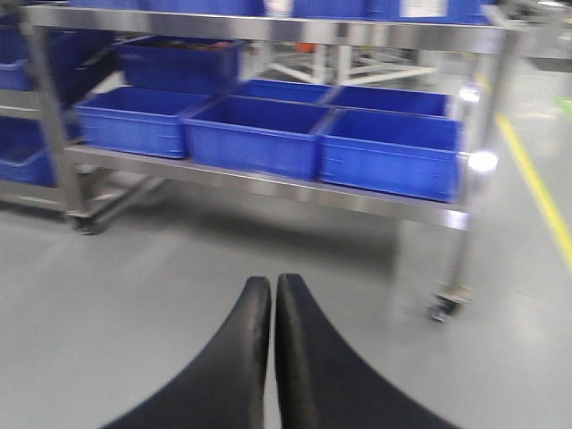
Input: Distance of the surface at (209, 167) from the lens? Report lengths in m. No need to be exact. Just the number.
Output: 1.53
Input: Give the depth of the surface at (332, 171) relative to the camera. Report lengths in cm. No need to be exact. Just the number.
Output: 143
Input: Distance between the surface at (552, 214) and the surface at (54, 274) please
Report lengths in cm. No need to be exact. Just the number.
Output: 212
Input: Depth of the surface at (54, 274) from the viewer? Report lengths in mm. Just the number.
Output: 1613
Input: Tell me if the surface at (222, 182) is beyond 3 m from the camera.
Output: no
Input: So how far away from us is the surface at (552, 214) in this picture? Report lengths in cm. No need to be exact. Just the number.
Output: 204
